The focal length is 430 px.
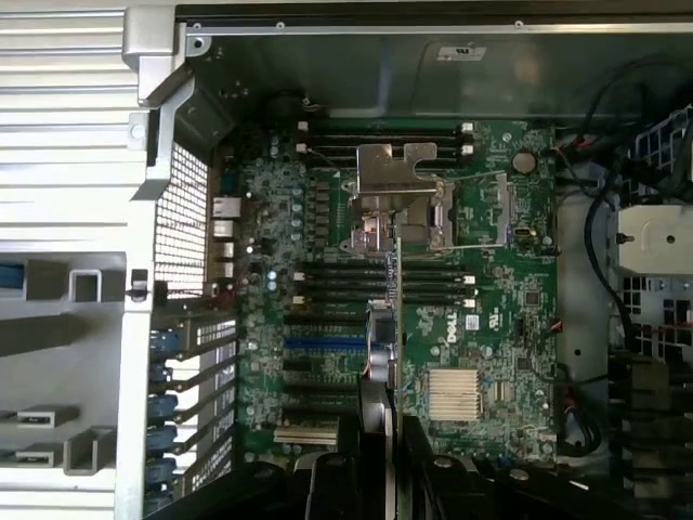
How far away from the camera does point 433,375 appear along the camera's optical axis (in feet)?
1.226

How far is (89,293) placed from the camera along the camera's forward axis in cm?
39.1

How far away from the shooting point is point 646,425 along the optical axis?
30.2 cm

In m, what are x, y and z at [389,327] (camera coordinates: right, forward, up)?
(0.014, 0.137, -0.020)

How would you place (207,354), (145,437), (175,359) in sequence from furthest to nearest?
(207,354)
(175,359)
(145,437)

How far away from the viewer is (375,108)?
1.264 ft

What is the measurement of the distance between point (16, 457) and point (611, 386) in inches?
20.44

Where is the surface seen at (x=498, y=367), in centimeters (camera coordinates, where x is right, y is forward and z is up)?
(13.7, 37.9, -9.2)

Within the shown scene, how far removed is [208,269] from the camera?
353mm

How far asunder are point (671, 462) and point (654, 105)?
27.2cm

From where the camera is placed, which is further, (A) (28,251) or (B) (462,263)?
(A) (28,251)

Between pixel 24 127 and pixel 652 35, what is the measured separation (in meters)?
0.549

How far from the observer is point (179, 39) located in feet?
0.833

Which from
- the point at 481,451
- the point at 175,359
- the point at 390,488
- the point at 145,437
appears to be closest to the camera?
the point at 390,488

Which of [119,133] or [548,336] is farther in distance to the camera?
[119,133]

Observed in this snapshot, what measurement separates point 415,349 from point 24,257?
397 millimetres

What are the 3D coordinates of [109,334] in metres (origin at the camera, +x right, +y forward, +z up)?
(-0.229, 0.411, -0.067)

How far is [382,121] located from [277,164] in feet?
0.346

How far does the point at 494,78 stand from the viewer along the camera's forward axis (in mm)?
319

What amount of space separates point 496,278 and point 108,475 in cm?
41.3

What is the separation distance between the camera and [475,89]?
33.7cm

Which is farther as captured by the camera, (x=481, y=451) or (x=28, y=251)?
(x=28, y=251)

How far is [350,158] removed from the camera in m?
0.394
